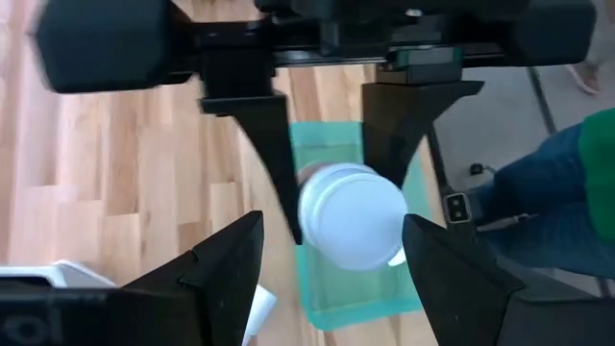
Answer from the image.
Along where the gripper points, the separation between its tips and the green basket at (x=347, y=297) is 25.3 cm.
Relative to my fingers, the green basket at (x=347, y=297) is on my right.
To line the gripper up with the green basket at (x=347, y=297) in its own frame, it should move 4.2 cm to the right and 25.2 cm down.
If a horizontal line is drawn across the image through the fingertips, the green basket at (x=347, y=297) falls below it.
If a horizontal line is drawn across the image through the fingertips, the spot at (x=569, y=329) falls below it.
